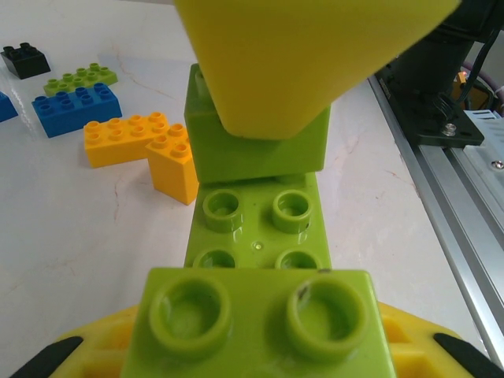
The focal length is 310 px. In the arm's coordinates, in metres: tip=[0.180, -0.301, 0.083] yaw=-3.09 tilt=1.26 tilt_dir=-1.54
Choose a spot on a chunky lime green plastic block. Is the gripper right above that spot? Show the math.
Chunky lime green plastic block: at (255, 318)
Going straight down, the gripper lands at: (257, 303)
Error right in the image ~ -0.002 m
Error up in the image ~ -0.023 m
Image right, in the arm's axes = (cos(yaw), sin(yaw)) = (cos(-3.09), sin(-3.09)) = (-0.999, -0.052)
Image up, in the arm's axes = (-sin(yaw), cos(yaw)) = (0.052, -0.999)
Move = error right * image right + error up * image up = -0.002 * (-0.999, -0.052) + (-0.023) * (0.052, -0.999) = (0.001, 0.023) m
Target = tip + move = (0.180, -0.301) + (0.001, 0.023) = (0.181, -0.278) m
Distance to move = sqrt(0.001**2 + 0.023**2) = 0.023 m
Lined up (within 0.02 m)? 0.023 >= 0.02, so no
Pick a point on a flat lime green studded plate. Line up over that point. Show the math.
Flat lime green studded plate: at (255, 228)
Going straight down, the gripper lands at: (257, 303)
Error right in the image ~ -0.002 m
Error up in the image ~ 0.001 m
Image right, in the arm's axes = (cos(yaw), sin(yaw)) = (cos(-3.09), sin(-3.09)) = (-0.999, -0.052)
Image up, in the arm's axes = (-sin(yaw), cos(yaw)) = (0.052, -0.999)
Move = error right * image right + error up * image up = -0.002 * (-0.999, -0.052) + 0.001 * (0.052, -0.999) = (0.002, -0.001) m
Target = tip + move = (0.180, -0.301) + (0.002, -0.001) = (0.182, -0.302) m
Distance to move = sqrt(0.002**2 + (-0.001)**2) = 0.002 m
Lined up to begin with (within 0.02 m)? 0.002 < 0.02, so yes
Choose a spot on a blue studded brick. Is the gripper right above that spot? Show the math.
Blue studded brick: at (75, 107)
Going straight down, the gripper lands at: (257, 303)
Error right in the image ~ -0.149 m
Error up in the image ~ 0.193 m
Image right, in the arm's axes = (cos(yaw), sin(yaw)) = (cos(-3.09), sin(-3.09)) = (-0.999, -0.052)
Image up, in the arm's axes = (-sin(yaw), cos(yaw)) = (0.052, -0.999)
Move = error right * image right + error up * image up = -0.149 * (-0.999, -0.052) + 0.193 * (0.052, -0.999) = (0.159, -0.185) m
Target = tip + move = (0.180, -0.301) + (0.159, -0.185) = (0.339, -0.486) m
Distance to move = sqrt(0.159**2 + (-0.185)**2) = 0.244 m
Lined up (within 0.02 m)? 0.244 >= 0.02, so no
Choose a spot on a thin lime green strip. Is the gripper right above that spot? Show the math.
Thin lime green strip: at (79, 77)
Going straight down, the gripper lands at: (257, 303)
Error right in the image ~ -0.175 m
Error up in the image ~ 0.259 m
Image right, in the arm's axes = (cos(yaw), sin(yaw)) = (cos(-3.09), sin(-3.09)) = (-0.999, -0.052)
Image up, in the arm's axes = (-sin(yaw), cos(yaw)) = (0.052, -0.999)
Move = error right * image right + error up * image up = -0.175 * (-0.999, -0.052) + 0.259 * (0.052, -0.999) = (0.188, -0.250) m
Target = tip + move = (0.180, -0.301) + (0.188, -0.250) = (0.368, -0.551) m
Distance to move = sqrt(0.188**2 + (-0.250)**2) = 0.313 m
Lined up (within 0.02 m)? 0.313 >= 0.02, so no
